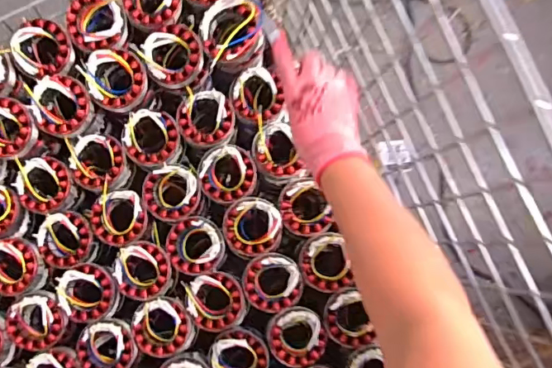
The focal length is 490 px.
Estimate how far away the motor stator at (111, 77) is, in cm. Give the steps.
Edges: (81, 75), (147, 75)
Actual size ≈ 9.7 cm
Size in pixels = 147 - 81 = 66 px
Distance = focal length × actual size / size in pixels = 490 × 9.7 / 66 = 72.0 cm
